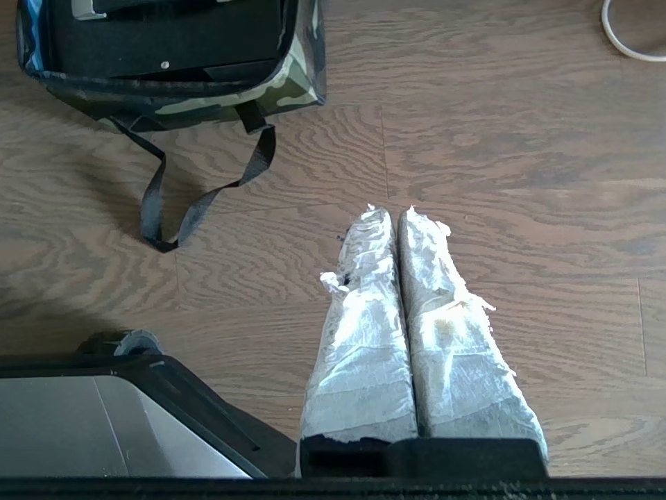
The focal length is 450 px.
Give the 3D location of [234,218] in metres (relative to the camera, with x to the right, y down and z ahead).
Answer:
(-0.136, -0.043, 0.631)

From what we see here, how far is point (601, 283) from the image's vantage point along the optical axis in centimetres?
57.2

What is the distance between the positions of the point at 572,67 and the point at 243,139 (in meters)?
0.458

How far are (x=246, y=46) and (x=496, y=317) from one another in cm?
44.8

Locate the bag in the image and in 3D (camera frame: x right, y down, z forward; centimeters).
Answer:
[216,96], at (-11.8, -15.6, 46.4)

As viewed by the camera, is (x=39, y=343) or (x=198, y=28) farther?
(x=39, y=343)

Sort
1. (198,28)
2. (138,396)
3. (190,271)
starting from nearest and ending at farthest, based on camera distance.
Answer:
(138,396) < (198,28) < (190,271)

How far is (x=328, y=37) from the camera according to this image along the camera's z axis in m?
0.623

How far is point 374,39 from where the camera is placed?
61.6 centimetres

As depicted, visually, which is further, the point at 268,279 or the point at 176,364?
the point at 268,279

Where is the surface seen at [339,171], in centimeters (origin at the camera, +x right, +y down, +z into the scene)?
(1.0, -10.7, 61.6)

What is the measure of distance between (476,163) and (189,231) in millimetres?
405

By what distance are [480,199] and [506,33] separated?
229 mm

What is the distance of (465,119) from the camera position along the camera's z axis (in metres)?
0.597

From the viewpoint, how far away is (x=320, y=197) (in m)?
0.617

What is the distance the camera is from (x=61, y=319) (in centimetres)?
65.7

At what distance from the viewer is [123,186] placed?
65.1 centimetres

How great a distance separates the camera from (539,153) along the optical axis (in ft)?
1.915
